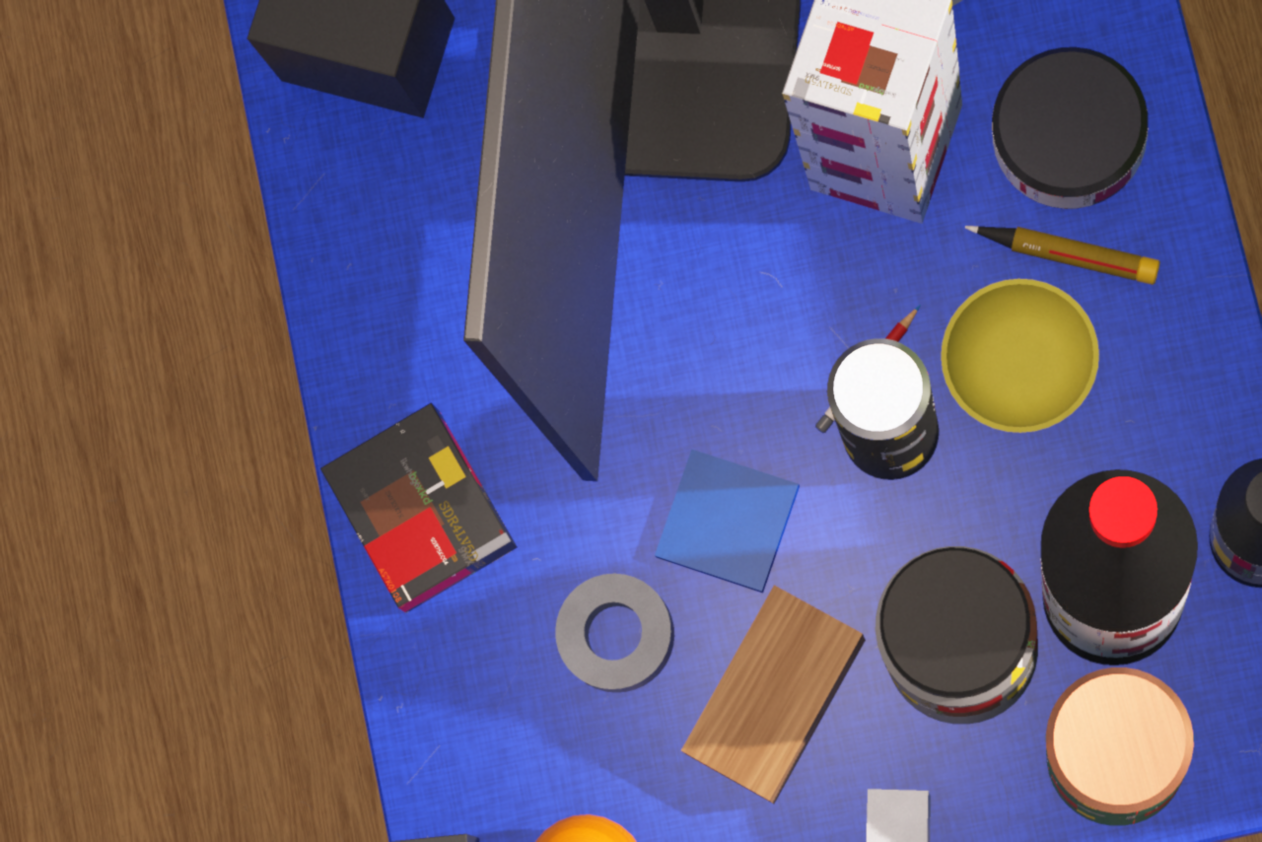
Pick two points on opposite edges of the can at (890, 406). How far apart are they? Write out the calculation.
Actual size: about 5.1 cm
Edges: (837, 425), (932, 393)
Size in pixels = sqrt((932 - 837)^2 + (425 - 393)^2) = 100 px
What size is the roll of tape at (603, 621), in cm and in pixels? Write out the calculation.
Actual size: about 6.6 cm
Edges: (573, 591), (657, 675)
Size in pixels = sqrt((657 - 573)^2 + (675 - 591)^2) = 119 px
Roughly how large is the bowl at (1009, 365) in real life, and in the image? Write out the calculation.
Actual size: about 8.4 cm
Edges: (965, 410), (1075, 300)
Size in pixels = sqrt((1075 - 965)^2 + (410 - 300)^2) = 156 px
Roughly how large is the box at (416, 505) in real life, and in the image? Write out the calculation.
Actual size: about 9.5 cm
Edges: (376, 435), (460, 581)
Size in pixels = sqrt((460 - 376)^2 + (581 - 435)^2) = 168 px
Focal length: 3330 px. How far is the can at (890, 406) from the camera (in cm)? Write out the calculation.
Distance = focal length * actual size / size in pixels = 3330 * 5.1 / 100 = 169.8 cm
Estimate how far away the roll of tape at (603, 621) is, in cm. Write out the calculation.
Distance = focal length * actual size / size in pixels = 3330 * 6.6 / 119 = 184.7 cm
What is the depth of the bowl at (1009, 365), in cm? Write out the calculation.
Distance = focal length * actual size / size in pixels = 3330 * 8.4 / 156 = 179.3 cm
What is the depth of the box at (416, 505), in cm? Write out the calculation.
Distance = focal length * actual size / size in pixels = 3330 * 9.5 / 168 = 188.3 cm
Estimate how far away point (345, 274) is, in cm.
189.2
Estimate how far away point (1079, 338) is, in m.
1.819
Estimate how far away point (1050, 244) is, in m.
1.830
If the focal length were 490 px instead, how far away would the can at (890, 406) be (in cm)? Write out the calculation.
Distance = focal length * actual size / size in pixels = 490 * 5.1 / 100 = 25.0 cm
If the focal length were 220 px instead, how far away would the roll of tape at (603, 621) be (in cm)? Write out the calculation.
Distance = focal length * actual size / size in pixels = 220 * 6.6 / 119 = 12.2 cm
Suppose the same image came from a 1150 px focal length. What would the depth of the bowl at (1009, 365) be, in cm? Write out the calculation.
Distance = focal length * actual size / size in pixels = 1150 * 8.4 / 156 = 61.9 cm
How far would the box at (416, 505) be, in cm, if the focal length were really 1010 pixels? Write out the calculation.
Distance = focal length * actual size / size in pixels = 1010 * 9.5 / 168 = 57.1 cm
